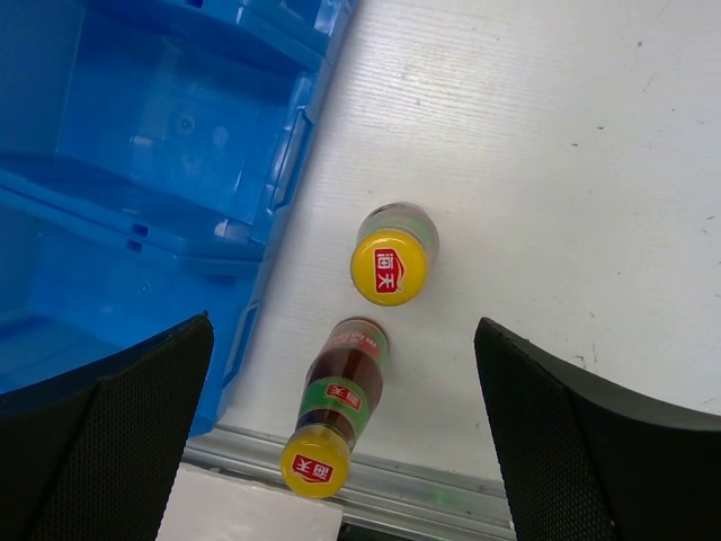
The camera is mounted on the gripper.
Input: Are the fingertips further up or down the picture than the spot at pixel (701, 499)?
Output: up
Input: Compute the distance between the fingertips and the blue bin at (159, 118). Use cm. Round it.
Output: 32cm
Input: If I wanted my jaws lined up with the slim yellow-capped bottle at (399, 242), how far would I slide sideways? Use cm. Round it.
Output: right: 2cm
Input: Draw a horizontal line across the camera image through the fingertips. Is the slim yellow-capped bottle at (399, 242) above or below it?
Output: above
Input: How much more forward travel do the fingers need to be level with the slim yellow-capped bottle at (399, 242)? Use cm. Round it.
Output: 5cm
